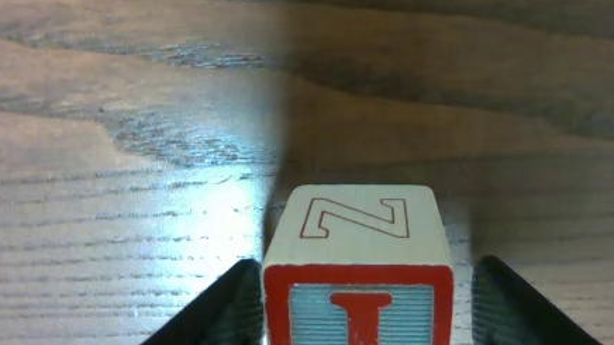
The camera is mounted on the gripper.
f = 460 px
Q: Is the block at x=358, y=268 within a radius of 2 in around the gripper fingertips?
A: Yes.
